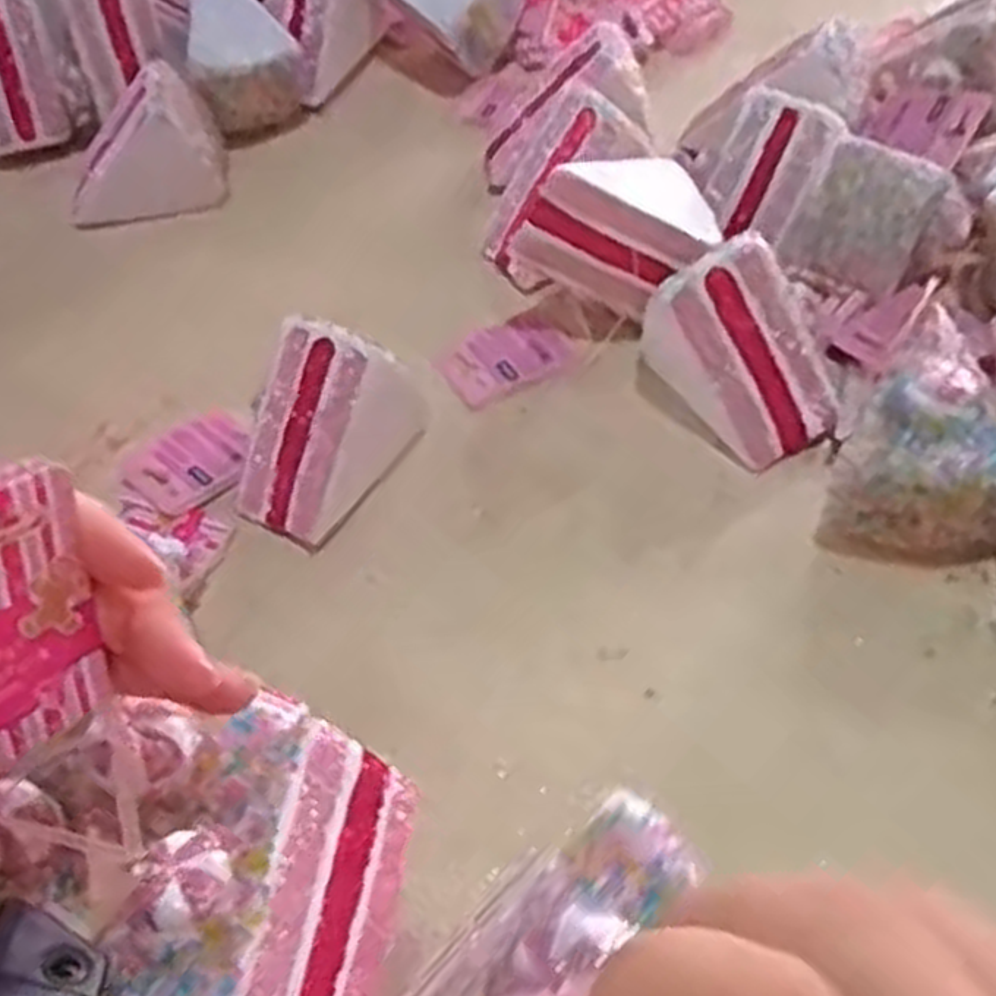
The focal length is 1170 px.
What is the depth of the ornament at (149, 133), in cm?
65.0
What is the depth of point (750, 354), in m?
0.48
